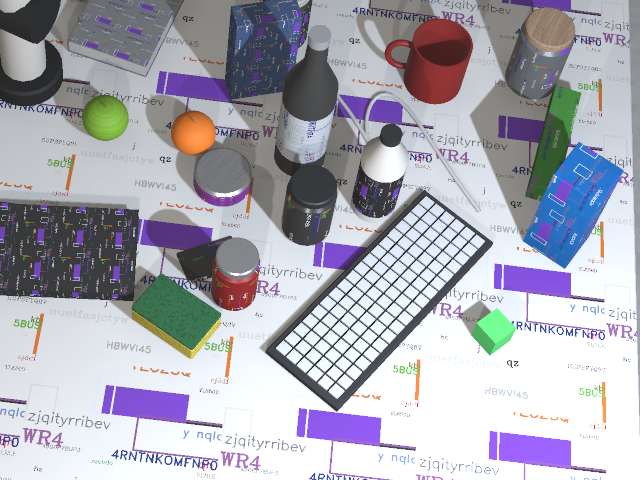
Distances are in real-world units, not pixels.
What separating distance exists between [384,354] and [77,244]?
18.04 inches

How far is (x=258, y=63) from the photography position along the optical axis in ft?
7.22

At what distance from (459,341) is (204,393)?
36.9 cm

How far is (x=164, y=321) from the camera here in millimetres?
2033

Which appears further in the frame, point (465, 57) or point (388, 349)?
point (465, 57)

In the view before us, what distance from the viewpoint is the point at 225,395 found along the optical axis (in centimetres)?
202.7

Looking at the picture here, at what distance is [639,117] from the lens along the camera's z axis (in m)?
3.42

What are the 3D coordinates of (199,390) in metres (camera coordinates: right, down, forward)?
(-0.164, 0.205, 2.027)

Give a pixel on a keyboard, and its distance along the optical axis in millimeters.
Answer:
(379, 300), 2105 millimeters

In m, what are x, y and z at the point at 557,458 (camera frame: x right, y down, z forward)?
(0.325, 0.299, 2.033)

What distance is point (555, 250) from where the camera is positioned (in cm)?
216.1

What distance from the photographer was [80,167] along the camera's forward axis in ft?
7.15

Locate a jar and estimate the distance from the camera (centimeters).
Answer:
[235,274], 199.8 centimeters

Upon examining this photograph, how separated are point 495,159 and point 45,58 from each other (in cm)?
69.3

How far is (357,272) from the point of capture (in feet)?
6.98

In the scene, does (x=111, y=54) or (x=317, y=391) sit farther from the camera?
(x=111, y=54)

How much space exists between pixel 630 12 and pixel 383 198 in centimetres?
165.6

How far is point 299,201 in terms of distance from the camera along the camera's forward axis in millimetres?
2057

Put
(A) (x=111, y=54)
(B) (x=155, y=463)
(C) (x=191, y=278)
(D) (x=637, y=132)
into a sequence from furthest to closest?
1. (D) (x=637, y=132)
2. (A) (x=111, y=54)
3. (C) (x=191, y=278)
4. (B) (x=155, y=463)
